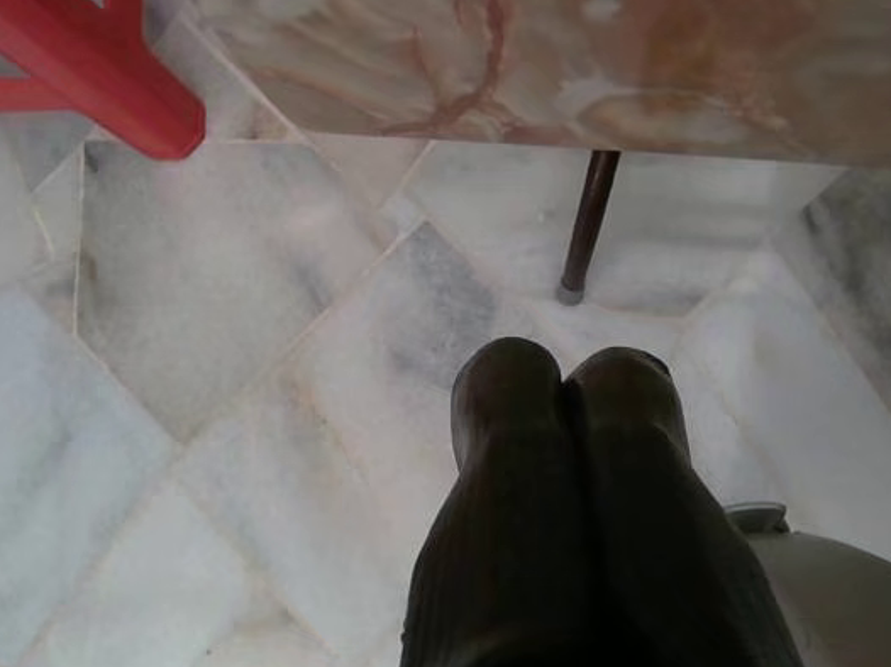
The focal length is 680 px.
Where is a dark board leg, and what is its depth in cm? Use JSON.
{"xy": [588, 226], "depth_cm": 54.1}
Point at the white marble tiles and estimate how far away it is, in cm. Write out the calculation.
Position in the image: (217, 295)
Edges: (90, 344), (298, 146)
Size in pixels = sqrt((298 - 90)^2 + (344 - 146)^2) = 287 px
Physical size ≈ 29.7 cm
Distance = focal length * physical size / size in pixels = 680 * 29.7 / 287 = 70.4 cm
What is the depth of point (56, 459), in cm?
69.4
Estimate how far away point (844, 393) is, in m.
0.630
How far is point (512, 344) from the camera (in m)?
0.098
